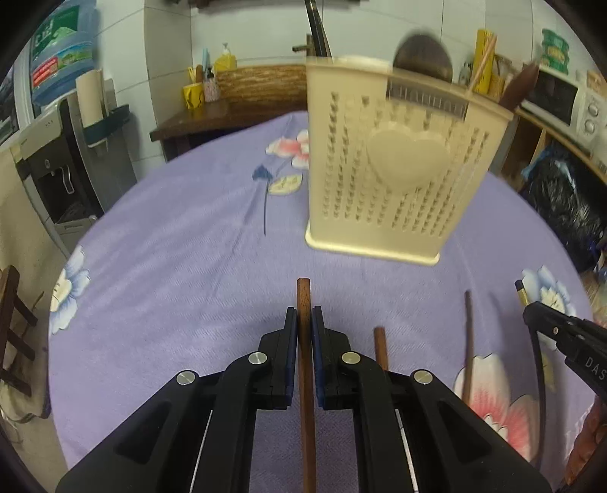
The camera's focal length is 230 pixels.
Input: Farther one, the cream utensil holder at [398, 163] or the purple flowered tablecloth at [171, 247]?
Output: purple flowered tablecloth
Input: is the brown wooden chopstick at [304, 300] closer than 200 millimeters to the camera
Output: Yes
Input: what depth is the spot at [368, 377] at
(Unit: mm) Number only.
Output: 66
Input: Find the distance between the spot at [492, 286] and the camera. (Unit: mm) Number only.
Output: 181
